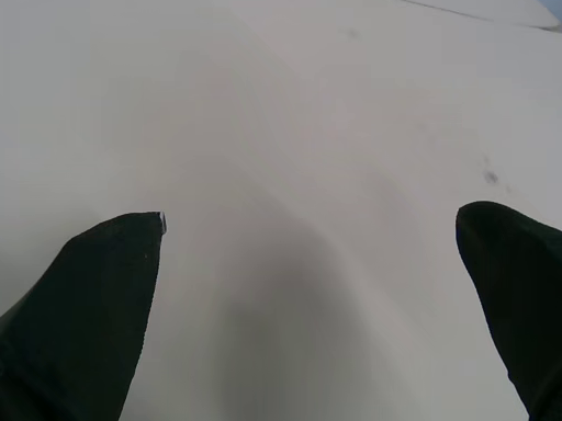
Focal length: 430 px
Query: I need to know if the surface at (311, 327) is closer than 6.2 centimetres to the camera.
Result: No
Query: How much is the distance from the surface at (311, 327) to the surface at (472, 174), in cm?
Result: 11.9 centimetres
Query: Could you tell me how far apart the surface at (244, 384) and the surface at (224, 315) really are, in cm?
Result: 2.0 centimetres
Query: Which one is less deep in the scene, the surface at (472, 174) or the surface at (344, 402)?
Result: The surface at (344, 402)
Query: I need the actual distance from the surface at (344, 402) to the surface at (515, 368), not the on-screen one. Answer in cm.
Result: 5.0 centimetres
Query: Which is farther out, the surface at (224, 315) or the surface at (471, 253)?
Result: The surface at (224, 315)
